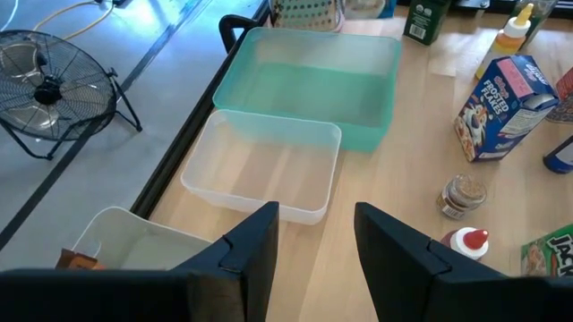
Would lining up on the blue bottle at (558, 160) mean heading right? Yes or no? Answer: Yes
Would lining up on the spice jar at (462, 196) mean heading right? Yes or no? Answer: Yes
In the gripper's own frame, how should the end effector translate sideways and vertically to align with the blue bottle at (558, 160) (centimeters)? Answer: 33.5 centimeters to the right / 6.7 centimeters down
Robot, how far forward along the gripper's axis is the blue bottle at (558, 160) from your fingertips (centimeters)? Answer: 25.3 centimeters
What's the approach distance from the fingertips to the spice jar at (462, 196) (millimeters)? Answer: 199 millimeters
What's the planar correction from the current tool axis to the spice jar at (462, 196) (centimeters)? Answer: 18.6 centimeters to the right / 9.1 centimeters down
